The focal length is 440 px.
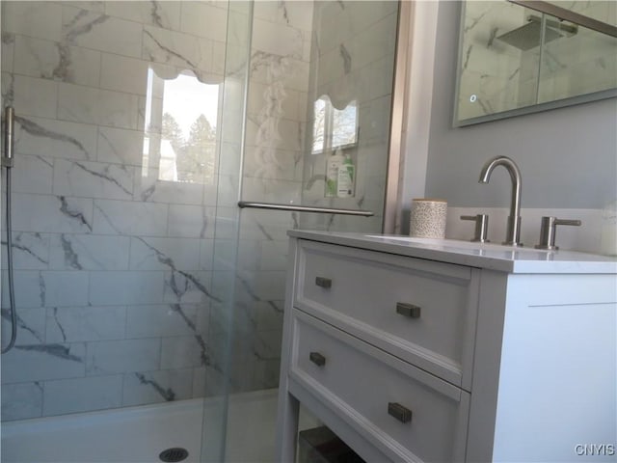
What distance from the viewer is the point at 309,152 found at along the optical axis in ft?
6.90

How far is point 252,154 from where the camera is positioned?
1877 millimetres

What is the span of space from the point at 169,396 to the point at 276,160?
4.32 feet

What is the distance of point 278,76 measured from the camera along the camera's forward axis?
1997mm

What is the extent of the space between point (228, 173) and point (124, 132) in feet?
2.53

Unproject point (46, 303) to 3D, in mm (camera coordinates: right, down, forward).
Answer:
(-1187, 326, 1998)

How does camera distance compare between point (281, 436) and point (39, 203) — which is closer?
point (281, 436)

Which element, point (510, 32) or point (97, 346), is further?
point (97, 346)

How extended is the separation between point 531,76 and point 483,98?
17 cm

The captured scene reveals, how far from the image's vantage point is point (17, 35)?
6.17 ft

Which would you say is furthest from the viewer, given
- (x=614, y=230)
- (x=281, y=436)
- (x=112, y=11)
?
(x=112, y=11)

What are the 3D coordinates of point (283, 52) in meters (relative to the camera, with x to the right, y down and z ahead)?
(-0.11, -0.82, 2.02)

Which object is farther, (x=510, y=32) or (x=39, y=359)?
(x=39, y=359)

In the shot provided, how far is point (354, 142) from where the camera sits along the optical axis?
76.9 inches

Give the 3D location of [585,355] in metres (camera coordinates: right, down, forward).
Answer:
(0.47, 0.21, 0.74)

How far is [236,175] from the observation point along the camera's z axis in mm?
1625

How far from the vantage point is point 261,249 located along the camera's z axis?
1794mm

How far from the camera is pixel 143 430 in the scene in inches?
80.7

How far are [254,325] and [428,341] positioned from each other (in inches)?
43.8

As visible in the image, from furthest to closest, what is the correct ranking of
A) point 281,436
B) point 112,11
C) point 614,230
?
point 112,11, point 281,436, point 614,230

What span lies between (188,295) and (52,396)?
0.75 metres

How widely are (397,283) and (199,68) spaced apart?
1.74m

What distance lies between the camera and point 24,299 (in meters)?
1.96
